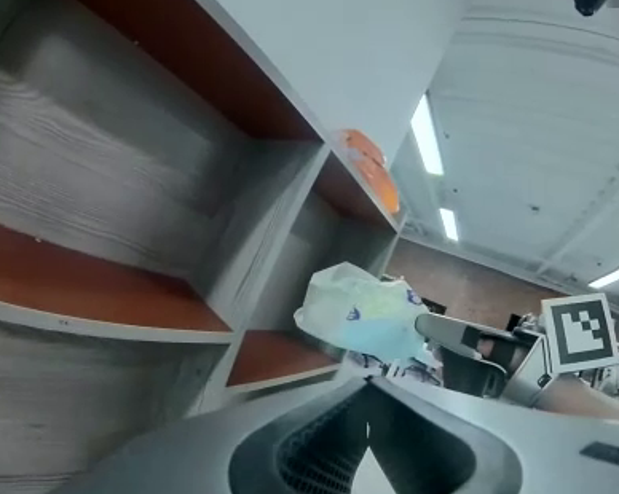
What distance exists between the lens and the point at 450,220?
3.758 meters

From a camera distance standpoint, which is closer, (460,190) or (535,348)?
(535,348)

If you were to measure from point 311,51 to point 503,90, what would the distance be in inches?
80.06

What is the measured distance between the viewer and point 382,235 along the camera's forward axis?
446 millimetres

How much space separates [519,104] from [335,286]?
231.0cm

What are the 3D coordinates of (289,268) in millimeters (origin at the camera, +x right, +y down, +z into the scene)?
(-37, 39, 450)

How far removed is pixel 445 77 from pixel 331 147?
217.4cm

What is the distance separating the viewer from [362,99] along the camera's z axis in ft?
1.442

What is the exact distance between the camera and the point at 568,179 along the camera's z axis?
1.531 meters

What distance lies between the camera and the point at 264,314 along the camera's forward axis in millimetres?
436

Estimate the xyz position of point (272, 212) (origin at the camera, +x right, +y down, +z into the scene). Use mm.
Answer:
(-38, -34, 245)

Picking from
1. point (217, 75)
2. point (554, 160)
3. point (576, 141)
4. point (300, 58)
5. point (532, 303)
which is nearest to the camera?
point (217, 75)

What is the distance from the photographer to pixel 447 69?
4.906 ft

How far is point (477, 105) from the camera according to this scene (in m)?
1.622

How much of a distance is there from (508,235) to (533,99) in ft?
9.292

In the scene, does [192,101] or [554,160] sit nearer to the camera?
[192,101]

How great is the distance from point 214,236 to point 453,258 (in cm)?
558.1

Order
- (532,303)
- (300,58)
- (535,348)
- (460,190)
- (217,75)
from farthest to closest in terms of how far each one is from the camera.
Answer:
(532,303)
(460,190)
(300,58)
(217,75)
(535,348)

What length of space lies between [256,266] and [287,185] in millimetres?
86

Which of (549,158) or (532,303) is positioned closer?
(549,158)

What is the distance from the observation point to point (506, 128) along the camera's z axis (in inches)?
63.64

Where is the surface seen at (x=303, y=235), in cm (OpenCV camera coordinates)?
(-1.1, -2.2, 45.0)

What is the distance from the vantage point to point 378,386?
0.289 ft
